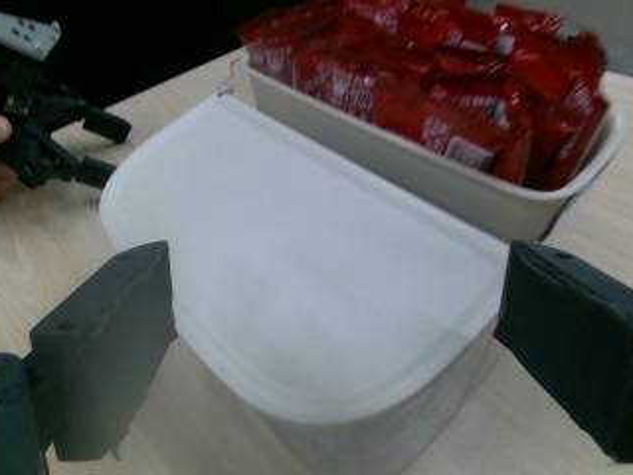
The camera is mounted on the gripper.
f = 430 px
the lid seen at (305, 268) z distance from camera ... 151 mm
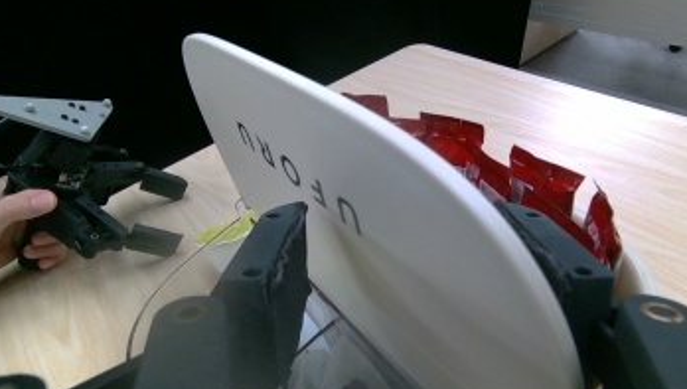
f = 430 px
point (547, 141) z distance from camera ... 402 mm
